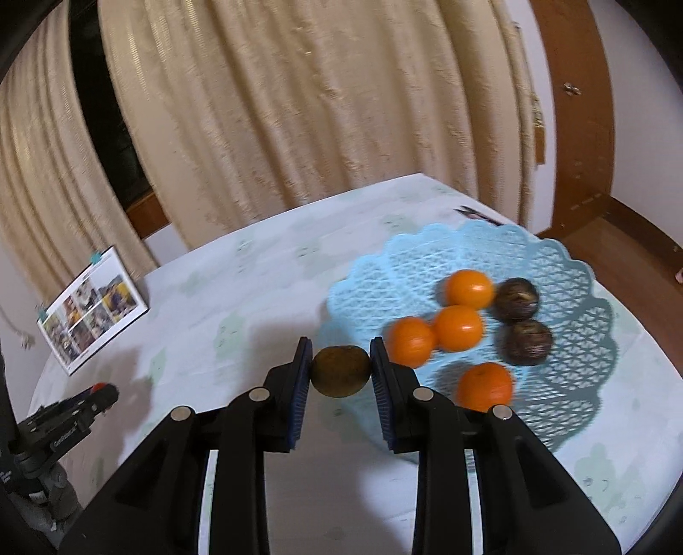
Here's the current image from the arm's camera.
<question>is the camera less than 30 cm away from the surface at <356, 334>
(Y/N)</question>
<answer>Y</answer>
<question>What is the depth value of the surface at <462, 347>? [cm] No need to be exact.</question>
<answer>17 cm</answer>
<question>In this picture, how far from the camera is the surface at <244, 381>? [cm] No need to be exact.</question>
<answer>23 cm</answer>
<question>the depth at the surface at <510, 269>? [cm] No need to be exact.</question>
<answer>20 cm</answer>
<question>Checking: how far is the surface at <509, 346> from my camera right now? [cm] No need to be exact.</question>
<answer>16 cm</answer>
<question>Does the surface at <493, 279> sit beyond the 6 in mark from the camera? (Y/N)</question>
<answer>Y</answer>
